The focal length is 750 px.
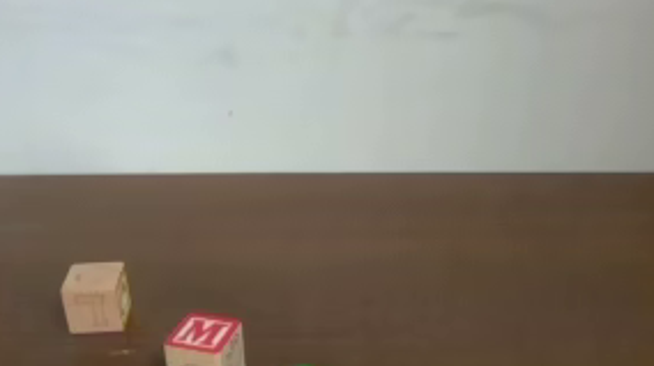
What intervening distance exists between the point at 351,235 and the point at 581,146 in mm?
222

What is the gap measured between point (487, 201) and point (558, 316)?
16.0 cm

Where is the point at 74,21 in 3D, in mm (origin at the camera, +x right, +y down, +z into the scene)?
(-192, -121, 586)

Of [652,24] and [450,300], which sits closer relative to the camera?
[450,300]

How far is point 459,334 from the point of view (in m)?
0.42

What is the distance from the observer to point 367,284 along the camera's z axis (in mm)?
471

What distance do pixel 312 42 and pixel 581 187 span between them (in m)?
0.24

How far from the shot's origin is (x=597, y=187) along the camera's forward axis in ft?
1.98

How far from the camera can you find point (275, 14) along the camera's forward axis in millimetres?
581

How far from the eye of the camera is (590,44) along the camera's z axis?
1.918 feet

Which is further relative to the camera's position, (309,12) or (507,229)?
(309,12)

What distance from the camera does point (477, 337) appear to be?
0.42 m

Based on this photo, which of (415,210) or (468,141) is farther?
(468,141)

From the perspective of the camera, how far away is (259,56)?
593 millimetres

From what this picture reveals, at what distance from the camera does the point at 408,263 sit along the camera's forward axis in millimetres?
495

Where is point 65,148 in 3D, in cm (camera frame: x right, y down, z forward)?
(-21.7, -2.8, 62.9)

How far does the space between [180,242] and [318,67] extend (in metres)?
0.18

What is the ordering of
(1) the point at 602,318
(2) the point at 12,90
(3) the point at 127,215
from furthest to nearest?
(2) the point at 12,90 > (3) the point at 127,215 > (1) the point at 602,318

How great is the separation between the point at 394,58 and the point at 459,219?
13.7 cm

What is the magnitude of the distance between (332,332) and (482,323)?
0.09 metres

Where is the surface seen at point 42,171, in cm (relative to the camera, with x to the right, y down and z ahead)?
(-23.9, -0.9, 63.7)

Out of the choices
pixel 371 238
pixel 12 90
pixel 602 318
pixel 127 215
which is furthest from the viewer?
pixel 12 90

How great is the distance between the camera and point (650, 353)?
0.40 metres
